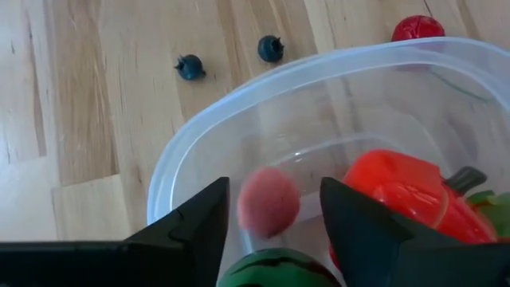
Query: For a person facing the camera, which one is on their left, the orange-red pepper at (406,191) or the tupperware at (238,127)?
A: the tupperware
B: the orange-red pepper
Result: B
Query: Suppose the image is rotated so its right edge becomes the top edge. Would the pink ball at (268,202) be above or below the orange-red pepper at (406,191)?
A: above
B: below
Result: B
